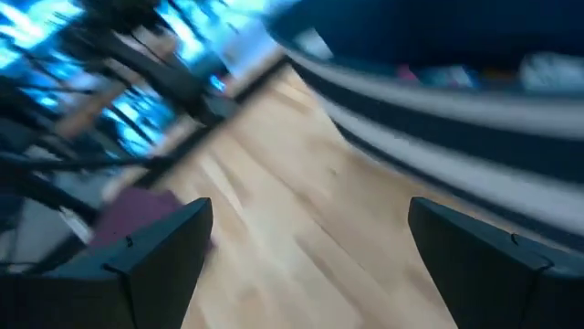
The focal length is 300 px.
From the viewpoint of this photo, the spot at pixel <380, 246> is 39.9 cm away.
From the viewpoint of this photo, the spot at pixel <226, 243> is 52.0 cm away.
From the viewpoint of this photo, the spot at pixel <267, 295> is 42.7 cm away.
From the viewpoint of this photo, the spot at pixel <446, 183> is 33.8 cm away.
